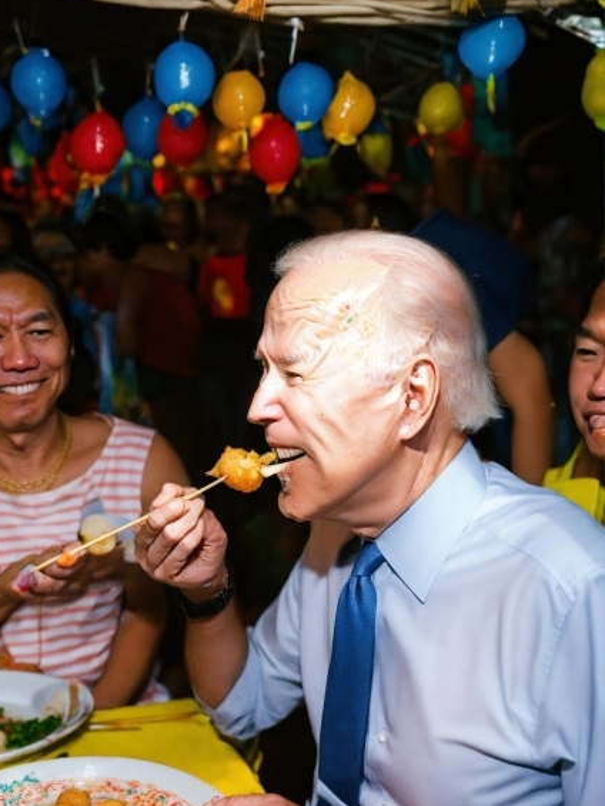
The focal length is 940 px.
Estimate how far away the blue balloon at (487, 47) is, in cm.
354.7
